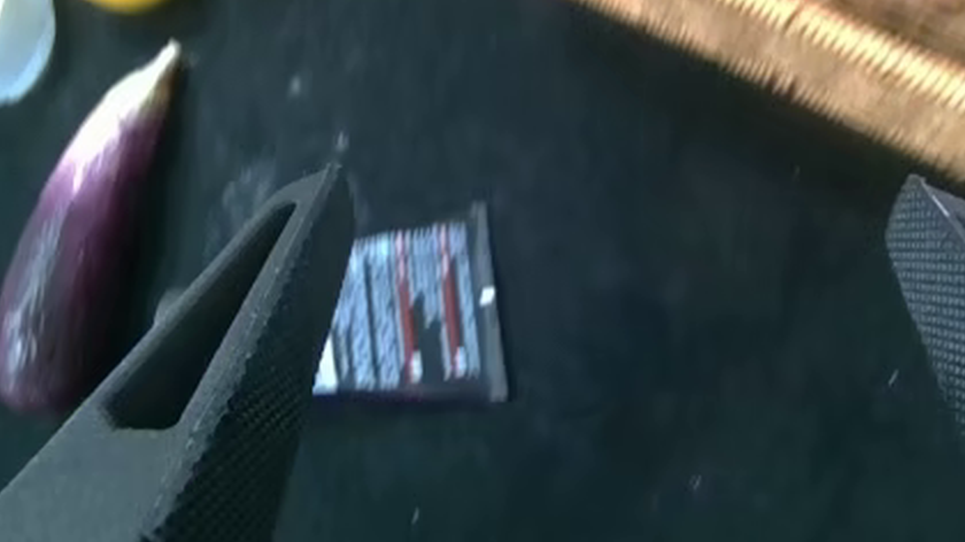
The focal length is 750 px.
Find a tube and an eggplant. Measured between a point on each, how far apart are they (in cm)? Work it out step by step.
Tube: at (412, 308), depth: about 28.8 cm
Eggplant: at (79, 260), depth: about 31.8 cm
Difference across the image: about 15.1 cm
Depth difference = 31.8 - 28.8 = 3.0 cm
Total distance = sqrt(difference across the image^2 + depth difference^2) = sqrt(15.1^2 + 3.0^2) = 15.4 cm
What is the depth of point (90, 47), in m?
0.379
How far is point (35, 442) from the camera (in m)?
0.348
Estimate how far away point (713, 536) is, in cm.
25.9
